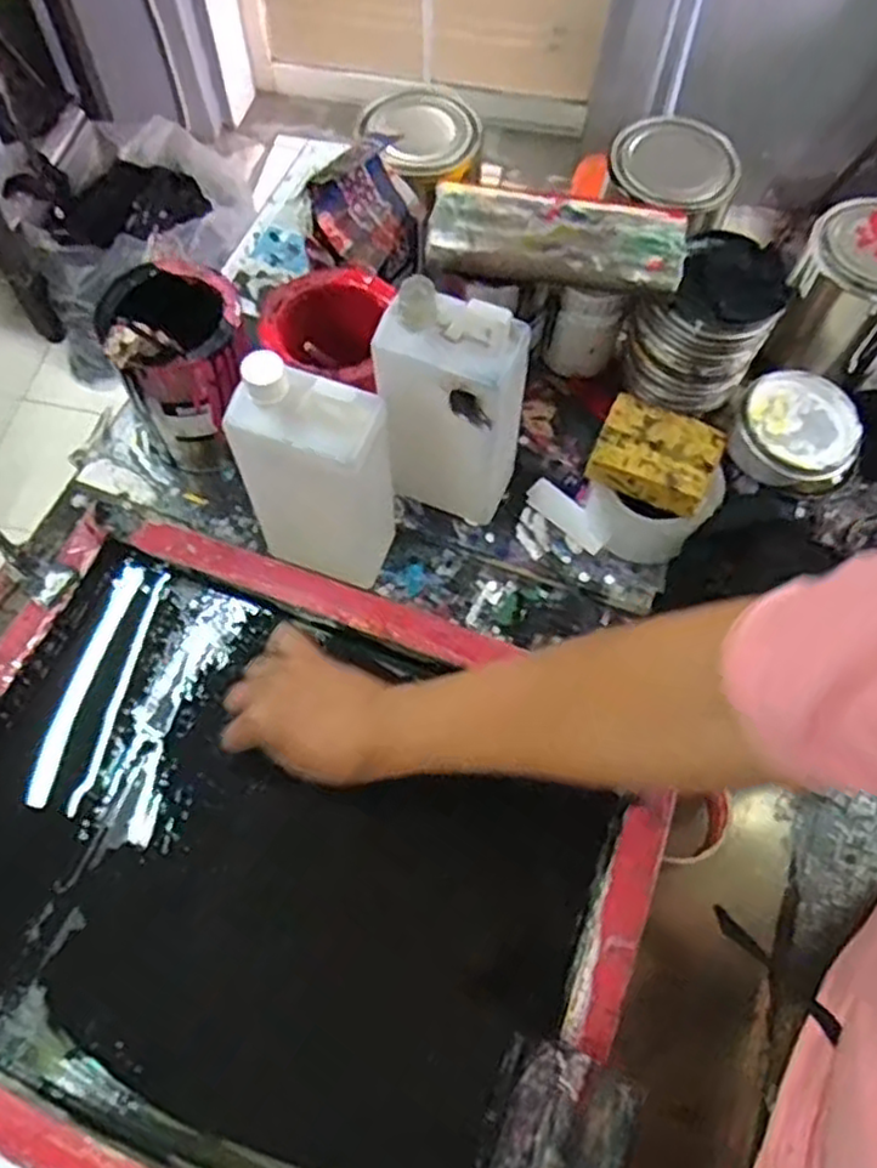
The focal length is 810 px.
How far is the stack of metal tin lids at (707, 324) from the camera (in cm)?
67.9
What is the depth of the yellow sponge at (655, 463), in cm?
64.4
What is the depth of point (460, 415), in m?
0.580
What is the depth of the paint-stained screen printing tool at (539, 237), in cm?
63.0
